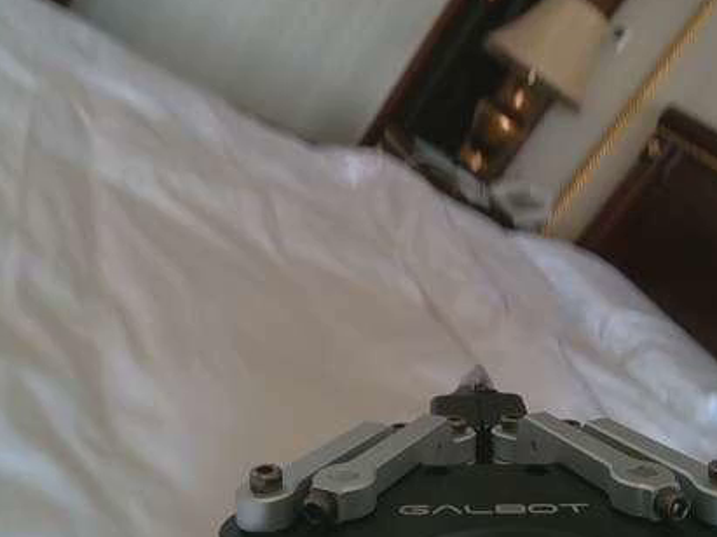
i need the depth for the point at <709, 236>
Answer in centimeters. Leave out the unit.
188.8

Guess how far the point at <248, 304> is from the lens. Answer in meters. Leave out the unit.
0.816

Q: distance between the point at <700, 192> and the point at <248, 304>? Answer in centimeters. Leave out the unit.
162.7

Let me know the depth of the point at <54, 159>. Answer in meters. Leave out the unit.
0.855

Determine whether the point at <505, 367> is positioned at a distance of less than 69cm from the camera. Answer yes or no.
no

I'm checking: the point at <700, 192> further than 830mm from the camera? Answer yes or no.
yes

